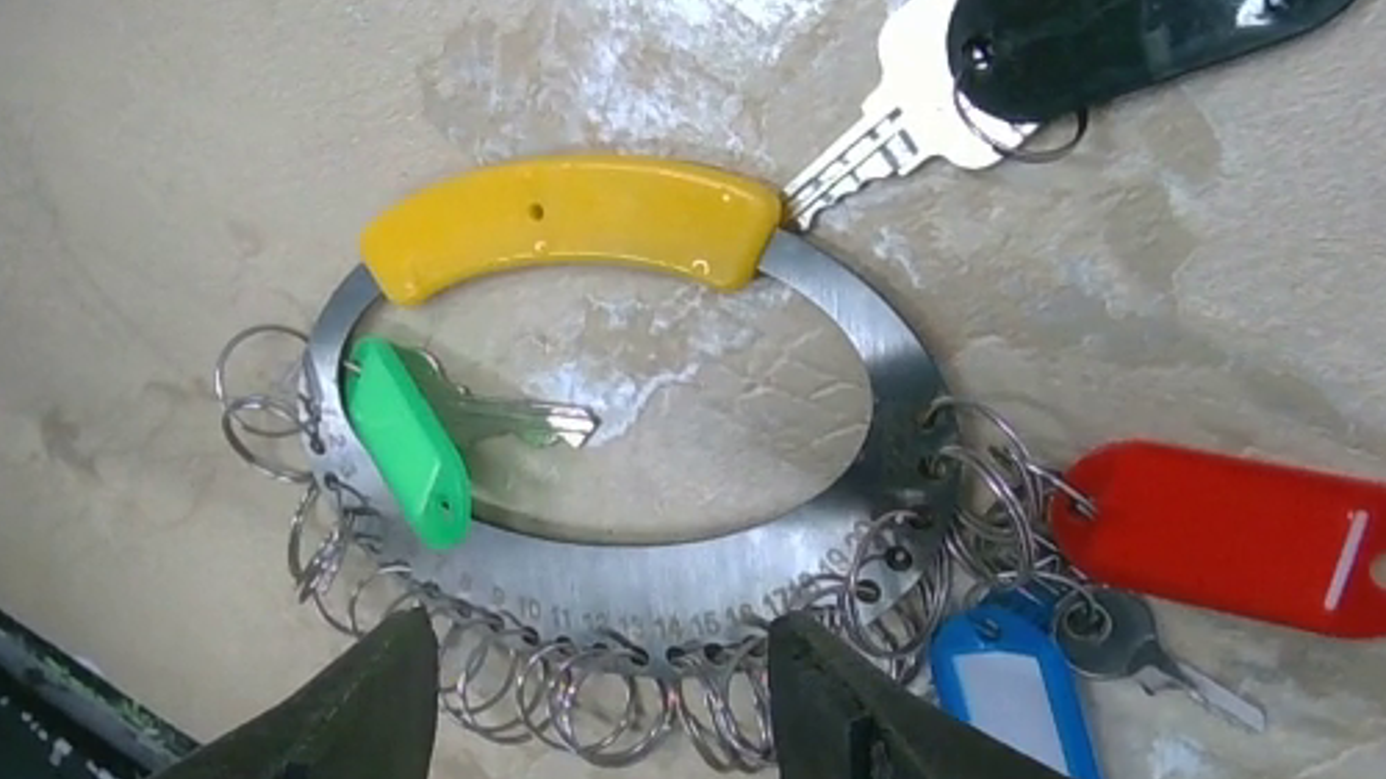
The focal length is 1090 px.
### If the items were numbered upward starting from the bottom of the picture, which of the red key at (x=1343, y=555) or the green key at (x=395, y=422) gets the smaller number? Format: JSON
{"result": "the red key"}

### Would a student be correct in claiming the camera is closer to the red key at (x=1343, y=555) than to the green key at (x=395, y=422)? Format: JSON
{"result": "yes"}

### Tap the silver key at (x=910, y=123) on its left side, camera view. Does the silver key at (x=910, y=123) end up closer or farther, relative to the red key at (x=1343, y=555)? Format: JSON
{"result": "closer"}

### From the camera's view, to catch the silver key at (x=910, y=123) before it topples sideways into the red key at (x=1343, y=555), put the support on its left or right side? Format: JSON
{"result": "right"}

